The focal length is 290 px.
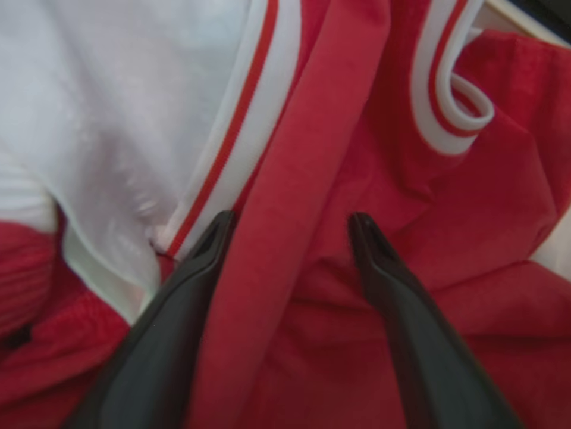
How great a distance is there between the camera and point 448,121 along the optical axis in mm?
92

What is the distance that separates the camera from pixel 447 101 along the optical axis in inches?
3.52

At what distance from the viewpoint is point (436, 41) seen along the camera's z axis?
8.5 cm

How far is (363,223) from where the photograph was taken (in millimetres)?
98

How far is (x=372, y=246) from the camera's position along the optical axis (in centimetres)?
9.1

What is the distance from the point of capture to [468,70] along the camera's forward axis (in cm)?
11.4

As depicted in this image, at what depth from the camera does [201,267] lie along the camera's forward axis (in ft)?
0.25

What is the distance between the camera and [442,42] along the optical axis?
0.279 ft
